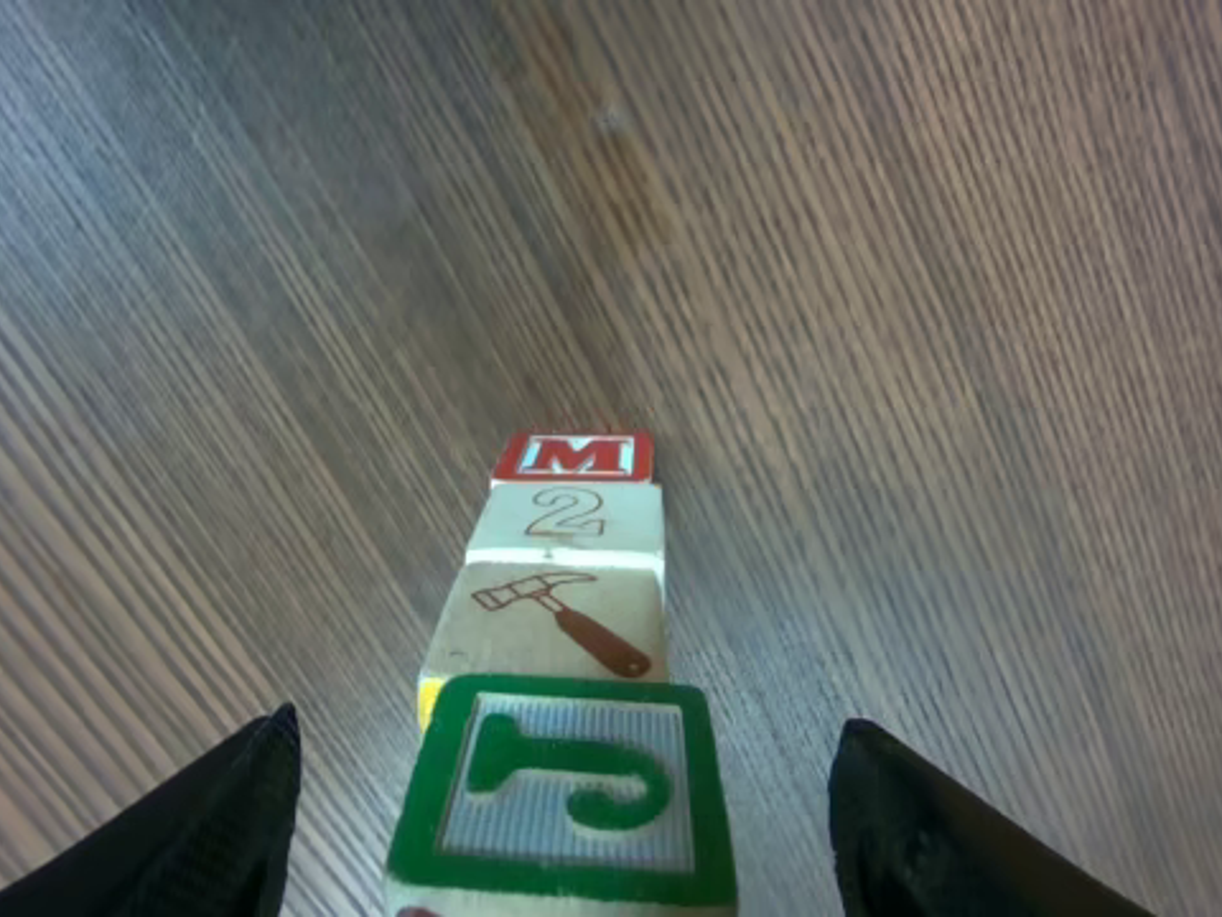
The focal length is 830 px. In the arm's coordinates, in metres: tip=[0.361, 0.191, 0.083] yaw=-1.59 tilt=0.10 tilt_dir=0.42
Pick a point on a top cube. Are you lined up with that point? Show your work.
Top cube: at (548, 457)
Where the gripper would land: (585, 473)
Offset right in the image ≈ -0.007 m
Offset up in the image ≈ 0.009 m
Image right, in the arm's axes = (cos(yaw), sin(yaw)) = (cos(-1.59), sin(-1.59)) = (-0.019, -1.000)
Image up, in the arm's axes = (-sin(yaw), cos(yaw)) = (1.000, -0.019)
Move = offset right * image right + offset up * image up = -0.007 * (-0.019, -1.000) + 0.009 * (1.000, -0.019) = (0.009, 0.007) m
New position = tip + move = (0.361, 0.191) + (0.009, 0.007) = (0.370, 0.198) m
Distance to move = sqrt(0.009^2 + 0.007^2) = 0.011 m
Lined up (within 0.02 m)? 0.011 < 0.02, so yes
